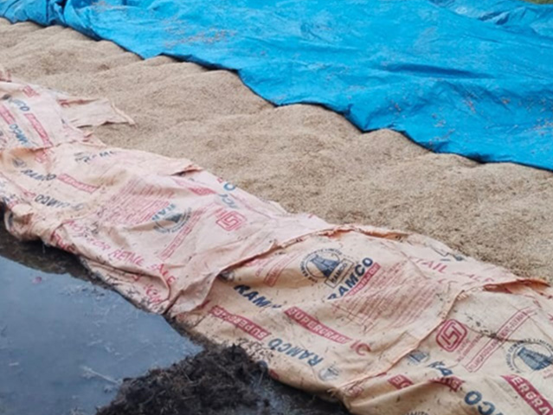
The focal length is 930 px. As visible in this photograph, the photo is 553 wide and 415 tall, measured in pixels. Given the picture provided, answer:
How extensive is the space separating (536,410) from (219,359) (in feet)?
2.63

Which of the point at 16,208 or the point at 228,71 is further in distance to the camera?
the point at 228,71

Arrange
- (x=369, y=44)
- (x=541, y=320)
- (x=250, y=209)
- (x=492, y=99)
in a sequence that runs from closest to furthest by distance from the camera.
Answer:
(x=541, y=320), (x=250, y=209), (x=492, y=99), (x=369, y=44)

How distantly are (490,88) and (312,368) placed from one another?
6.86 feet

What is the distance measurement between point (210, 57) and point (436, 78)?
1187mm

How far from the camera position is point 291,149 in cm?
374

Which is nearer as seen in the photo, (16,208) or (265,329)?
(265,329)

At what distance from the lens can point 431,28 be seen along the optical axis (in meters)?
4.85

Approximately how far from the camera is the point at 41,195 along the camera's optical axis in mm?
3267

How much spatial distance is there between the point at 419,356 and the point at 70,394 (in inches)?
34.8

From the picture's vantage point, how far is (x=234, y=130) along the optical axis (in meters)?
3.96

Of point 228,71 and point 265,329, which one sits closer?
point 265,329

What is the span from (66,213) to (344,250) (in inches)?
41.1

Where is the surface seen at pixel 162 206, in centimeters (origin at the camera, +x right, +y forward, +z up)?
(-37, 301, 0)

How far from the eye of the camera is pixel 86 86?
4454mm

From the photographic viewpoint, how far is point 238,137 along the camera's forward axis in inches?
152

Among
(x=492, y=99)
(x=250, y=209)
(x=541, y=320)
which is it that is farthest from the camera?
(x=492, y=99)

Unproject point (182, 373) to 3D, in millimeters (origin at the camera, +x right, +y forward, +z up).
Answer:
(-242, 2399, -422)

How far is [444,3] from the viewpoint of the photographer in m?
5.47

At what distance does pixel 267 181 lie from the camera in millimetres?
3460

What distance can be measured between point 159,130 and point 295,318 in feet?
5.45

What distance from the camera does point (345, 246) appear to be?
2633 millimetres

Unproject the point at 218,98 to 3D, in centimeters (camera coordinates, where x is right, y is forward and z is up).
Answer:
(-27, 431, 51)
